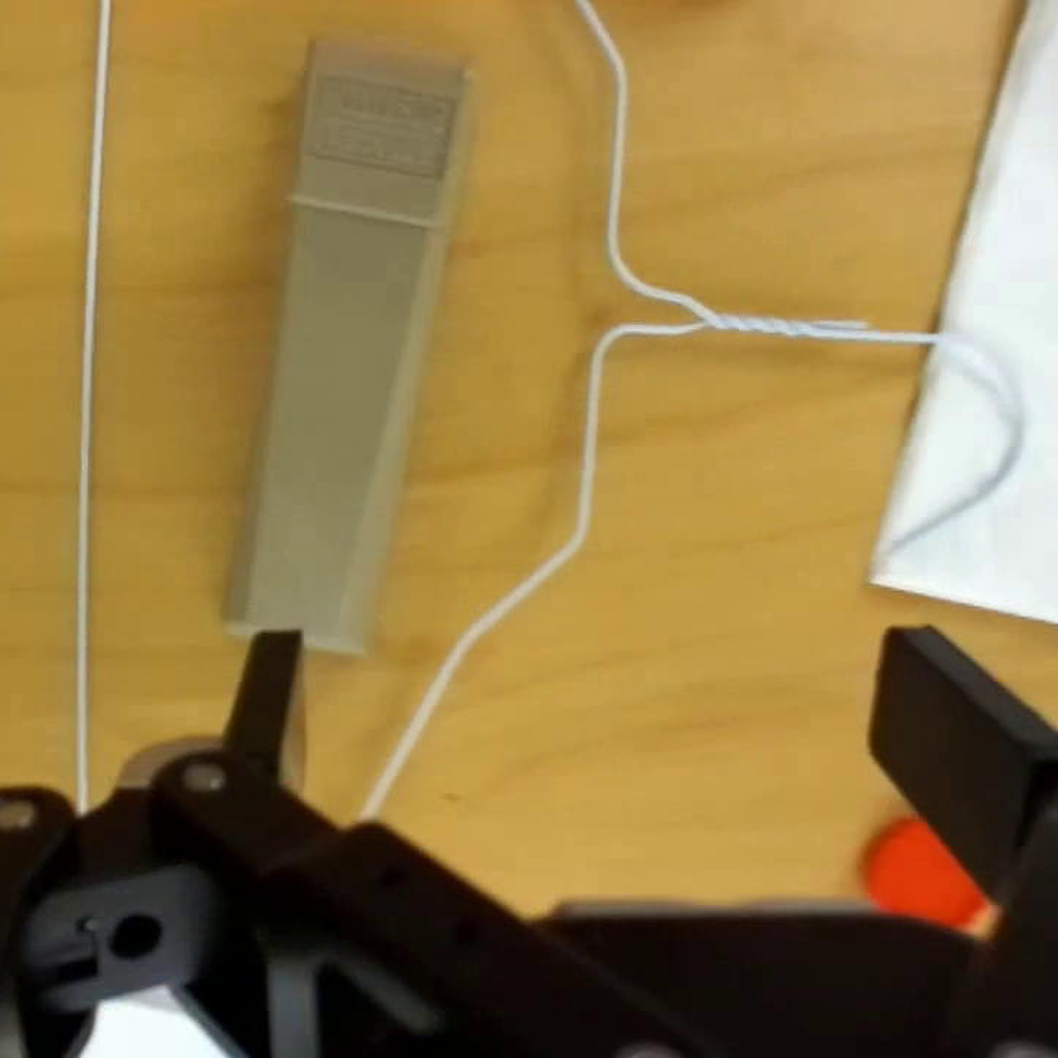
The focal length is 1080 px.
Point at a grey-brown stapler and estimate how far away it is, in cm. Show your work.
Location: (357, 353)
Edges: (275, 339), (420, 360)
Apparent size = sqrt((420 - 275)^2 + (360 - 339)^2) = 147 px
Physical size: about 3.4 cm
Depth = focal length * physical size / apparent size = 1080 * 3.4 / 147 = 25.0 cm
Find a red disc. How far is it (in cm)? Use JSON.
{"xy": [920, 875], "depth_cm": 27.9}
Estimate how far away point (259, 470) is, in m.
0.255
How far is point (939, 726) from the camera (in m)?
0.142
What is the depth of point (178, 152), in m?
0.256
